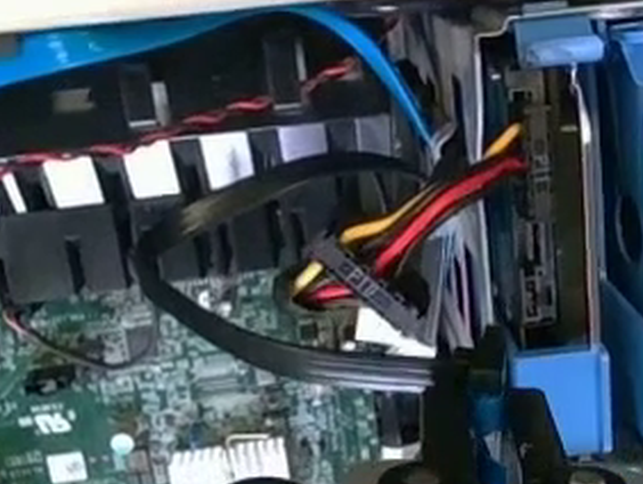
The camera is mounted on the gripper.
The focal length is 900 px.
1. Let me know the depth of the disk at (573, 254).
Roughly 199 millimeters.
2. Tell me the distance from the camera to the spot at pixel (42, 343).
I'd estimate 332 millimeters.
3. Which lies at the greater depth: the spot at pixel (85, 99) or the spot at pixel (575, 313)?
Farther: the spot at pixel (85, 99)
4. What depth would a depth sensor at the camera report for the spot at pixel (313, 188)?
254 millimeters from the camera.
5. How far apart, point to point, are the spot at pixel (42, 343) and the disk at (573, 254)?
approx 206 millimeters
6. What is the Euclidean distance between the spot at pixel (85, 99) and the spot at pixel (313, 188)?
About 65 millimeters, straight-line.
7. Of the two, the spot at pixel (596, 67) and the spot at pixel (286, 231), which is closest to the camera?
The spot at pixel (596, 67) sits closer.
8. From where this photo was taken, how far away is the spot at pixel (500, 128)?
197 millimeters.
